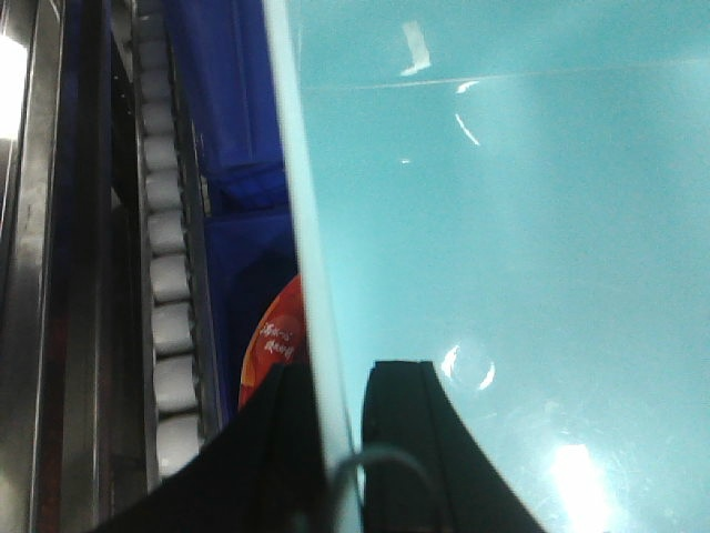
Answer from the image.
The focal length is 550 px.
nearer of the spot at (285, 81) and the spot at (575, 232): the spot at (285, 81)
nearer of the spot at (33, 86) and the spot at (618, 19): the spot at (618, 19)
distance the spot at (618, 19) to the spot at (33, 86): 16 inches
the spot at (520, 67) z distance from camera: 9 inches
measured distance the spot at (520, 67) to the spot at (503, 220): 3 inches
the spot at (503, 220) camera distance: 8 inches
